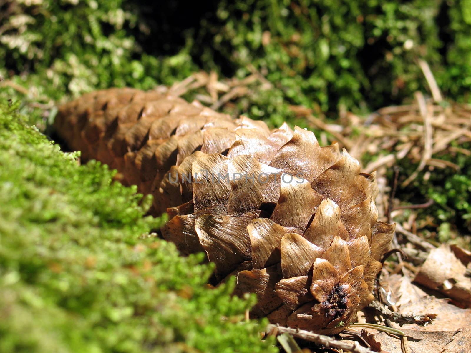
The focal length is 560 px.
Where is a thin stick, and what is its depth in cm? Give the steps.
Pixel: (426, 138)
Edges: (406, 186), (423, 94)
Span in the image = √((423 - 406)² + (186 - 94)²) = 94 px
True span ≈ 3.3 cm
Distance from the camera = focal length · true span / span in the image = 560 · 3.3 / 94 = 19.7 cm
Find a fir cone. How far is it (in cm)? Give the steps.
Pixel: (246, 199)
Edges: (81, 98), (373, 279)
Span in the image = √((373 - 81)² + (279 - 98)²) = 344 px
True span ≈ 7.9 cm
Distance from the camera = focal length · true span / span in the image = 560 · 7.9 / 344 = 12.9 cm
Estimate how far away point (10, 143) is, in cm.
11.2
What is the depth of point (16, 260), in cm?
9.3
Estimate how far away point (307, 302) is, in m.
0.123
